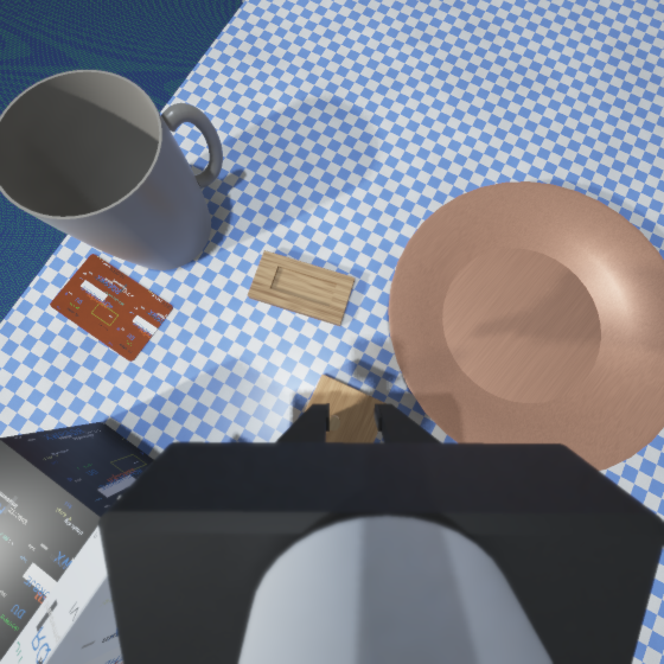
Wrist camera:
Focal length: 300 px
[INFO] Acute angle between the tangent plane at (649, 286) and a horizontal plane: 27°
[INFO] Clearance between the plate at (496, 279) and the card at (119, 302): 17.2 centimeters
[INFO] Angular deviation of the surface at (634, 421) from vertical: 63°
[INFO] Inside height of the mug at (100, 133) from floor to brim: 9.0 centimeters
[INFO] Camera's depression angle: 80°
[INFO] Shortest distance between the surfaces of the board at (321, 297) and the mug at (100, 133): 4.9 centimeters
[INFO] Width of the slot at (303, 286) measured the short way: 2.0 centimeters
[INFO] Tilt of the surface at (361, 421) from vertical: 90°
